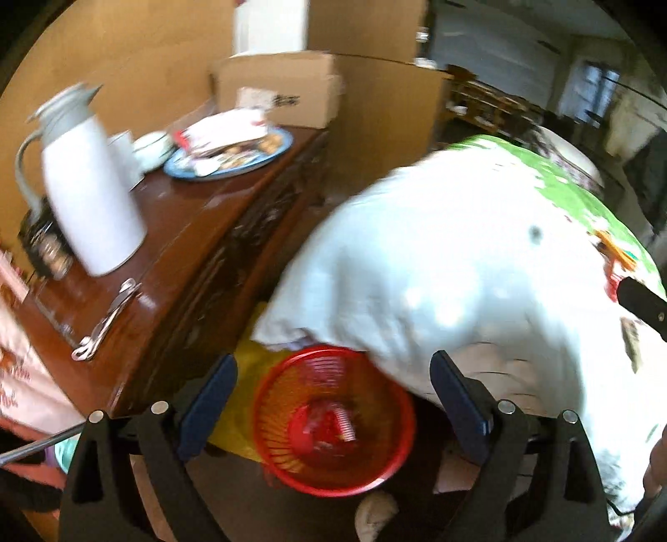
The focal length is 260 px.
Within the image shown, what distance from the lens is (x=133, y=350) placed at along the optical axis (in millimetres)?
232

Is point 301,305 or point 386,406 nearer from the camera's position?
point 301,305

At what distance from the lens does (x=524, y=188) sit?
35.5 centimetres

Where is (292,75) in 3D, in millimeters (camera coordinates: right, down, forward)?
(-130, -628, 578)

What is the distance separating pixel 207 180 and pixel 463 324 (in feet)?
1.731

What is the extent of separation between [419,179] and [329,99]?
1.901ft

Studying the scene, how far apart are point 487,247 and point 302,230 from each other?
714 mm

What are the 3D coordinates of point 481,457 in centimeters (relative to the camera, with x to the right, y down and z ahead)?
(4.6, 5.4, 5.7)

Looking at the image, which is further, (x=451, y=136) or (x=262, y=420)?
(x=451, y=136)

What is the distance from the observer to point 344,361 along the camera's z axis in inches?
14.68

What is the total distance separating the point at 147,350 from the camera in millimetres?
253

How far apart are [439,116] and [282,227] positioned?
74.5 centimetres

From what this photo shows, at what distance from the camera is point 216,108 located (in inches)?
26.79

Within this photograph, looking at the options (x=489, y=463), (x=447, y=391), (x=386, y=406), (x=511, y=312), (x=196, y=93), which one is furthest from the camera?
(x=196, y=93)

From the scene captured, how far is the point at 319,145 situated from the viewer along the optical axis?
0.782 meters

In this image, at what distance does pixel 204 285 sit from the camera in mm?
378

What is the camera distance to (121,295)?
25.7 cm

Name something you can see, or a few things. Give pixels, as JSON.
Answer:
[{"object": "red basket", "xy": [334, 425]}]
